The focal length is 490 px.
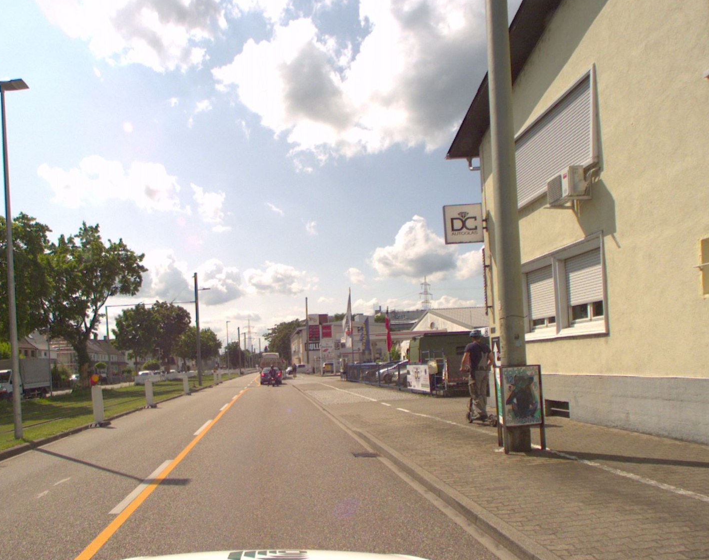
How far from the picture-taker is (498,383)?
25.1 feet

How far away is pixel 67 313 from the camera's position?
3319 cm

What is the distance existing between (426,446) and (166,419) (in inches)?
356

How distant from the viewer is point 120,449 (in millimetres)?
8428

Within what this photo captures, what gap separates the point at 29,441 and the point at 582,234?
1223 cm

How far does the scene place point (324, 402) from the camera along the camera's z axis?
61.5 ft

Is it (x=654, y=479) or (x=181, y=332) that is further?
(x=181, y=332)

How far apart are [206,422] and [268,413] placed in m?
2.91

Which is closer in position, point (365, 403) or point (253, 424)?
point (253, 424)

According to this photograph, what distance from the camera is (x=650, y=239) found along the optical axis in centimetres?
880

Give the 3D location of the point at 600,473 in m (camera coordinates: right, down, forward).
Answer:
(2.78, 2.25, 5.99)

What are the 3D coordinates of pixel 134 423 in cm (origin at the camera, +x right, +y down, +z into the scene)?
(-655, 414, 1310)

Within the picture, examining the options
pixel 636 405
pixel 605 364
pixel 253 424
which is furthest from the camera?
pixel 253 424

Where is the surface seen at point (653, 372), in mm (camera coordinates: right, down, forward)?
(4551, 1527, 8559)

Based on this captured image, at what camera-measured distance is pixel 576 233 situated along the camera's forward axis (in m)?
10.6

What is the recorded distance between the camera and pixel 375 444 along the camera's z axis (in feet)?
29.1

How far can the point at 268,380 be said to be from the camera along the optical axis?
39.5 m

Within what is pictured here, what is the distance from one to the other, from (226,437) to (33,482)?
4.35 m

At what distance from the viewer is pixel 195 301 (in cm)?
4172

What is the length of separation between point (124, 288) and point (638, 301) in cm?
3839

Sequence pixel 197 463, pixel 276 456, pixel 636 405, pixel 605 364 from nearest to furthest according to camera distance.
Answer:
pixel 197 463 → pixel 276 456 → pixel 636 405 → pixel 605 364

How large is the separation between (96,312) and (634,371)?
36927 mm
